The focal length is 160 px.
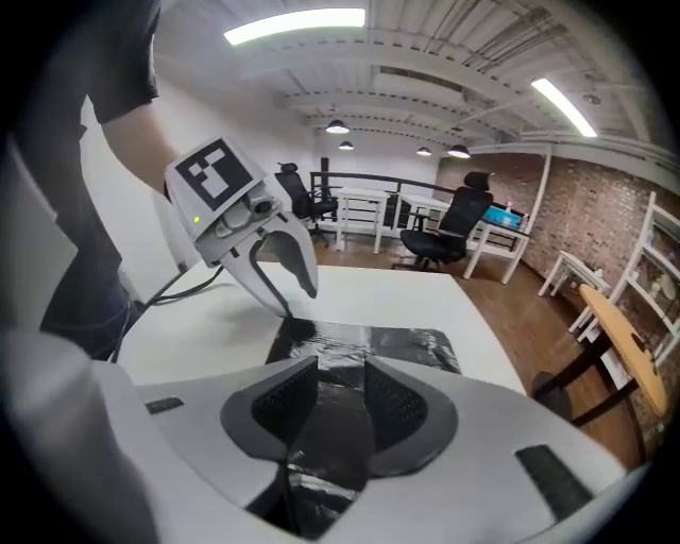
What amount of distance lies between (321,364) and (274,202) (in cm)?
19.1

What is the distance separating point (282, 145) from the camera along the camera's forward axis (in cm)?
341.1

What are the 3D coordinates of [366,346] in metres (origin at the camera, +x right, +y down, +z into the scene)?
(0.029, 0.089, 0.186)

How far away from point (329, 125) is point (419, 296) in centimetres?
401.2

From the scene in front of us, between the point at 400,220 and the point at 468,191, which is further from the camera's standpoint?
the point at 400,220

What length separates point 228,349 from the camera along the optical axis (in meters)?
0.171

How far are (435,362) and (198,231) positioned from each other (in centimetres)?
28.7

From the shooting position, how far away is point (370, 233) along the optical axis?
8.781 ft

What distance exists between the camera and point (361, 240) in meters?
2.453

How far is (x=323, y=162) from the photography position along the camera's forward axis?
2967 mm

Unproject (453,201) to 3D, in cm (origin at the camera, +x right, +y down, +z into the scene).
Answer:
(111.2, -73.6, 134.1)

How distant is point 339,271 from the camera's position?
31.9 cm

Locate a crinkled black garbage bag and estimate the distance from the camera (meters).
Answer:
[373,342], 0.191 meters

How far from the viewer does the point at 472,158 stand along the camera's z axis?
3.510m

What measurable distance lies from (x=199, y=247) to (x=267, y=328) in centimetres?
13.4

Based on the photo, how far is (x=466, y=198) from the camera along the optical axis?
1.164 m

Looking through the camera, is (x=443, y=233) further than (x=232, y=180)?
Yes

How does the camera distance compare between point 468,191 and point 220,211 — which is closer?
point 220,211
